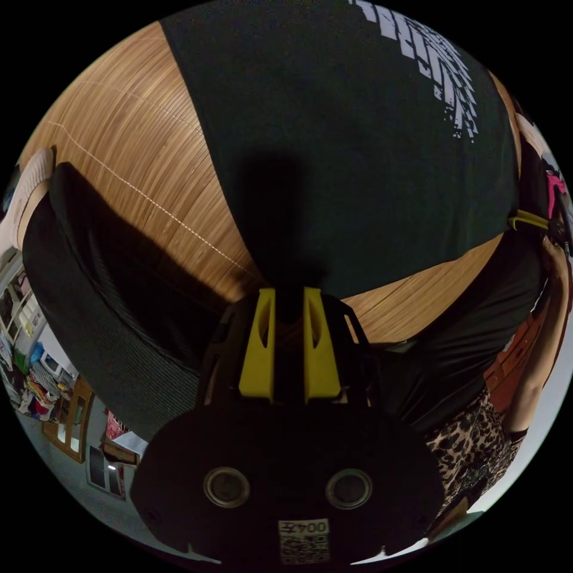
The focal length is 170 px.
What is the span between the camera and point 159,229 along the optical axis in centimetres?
14.7

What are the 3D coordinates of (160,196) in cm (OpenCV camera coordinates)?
(-13.3, -9.9, 12.6)

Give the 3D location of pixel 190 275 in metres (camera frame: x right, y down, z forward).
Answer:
(-0.123, -0.021, 0.188)

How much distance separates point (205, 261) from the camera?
0.181 metres

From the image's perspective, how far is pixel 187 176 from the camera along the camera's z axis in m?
0.122

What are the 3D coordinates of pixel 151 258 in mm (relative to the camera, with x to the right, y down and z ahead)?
(-170, -42, 164)

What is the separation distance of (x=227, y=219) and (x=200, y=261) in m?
0.060

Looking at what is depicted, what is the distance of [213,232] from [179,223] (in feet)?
0.132

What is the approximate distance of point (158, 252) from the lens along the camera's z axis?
0.531 ft

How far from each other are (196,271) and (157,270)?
0.188ft

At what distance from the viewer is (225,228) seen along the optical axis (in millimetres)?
162

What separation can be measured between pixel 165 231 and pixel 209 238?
5.3 centimetres

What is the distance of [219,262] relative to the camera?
18.4 cm

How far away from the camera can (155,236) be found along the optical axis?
150 millimetres

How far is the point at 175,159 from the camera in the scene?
106 millimetres

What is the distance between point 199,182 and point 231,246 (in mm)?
76

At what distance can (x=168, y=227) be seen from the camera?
0.148 meters

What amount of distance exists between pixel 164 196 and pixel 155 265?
0.089 meters
